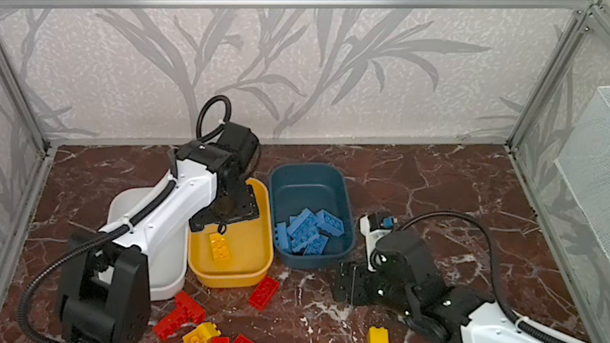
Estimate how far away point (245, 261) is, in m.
0.986
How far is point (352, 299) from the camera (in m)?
0.765
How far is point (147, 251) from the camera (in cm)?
55.9
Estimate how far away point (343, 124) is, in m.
1.241
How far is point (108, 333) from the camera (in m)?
0.545
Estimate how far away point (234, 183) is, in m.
0.743
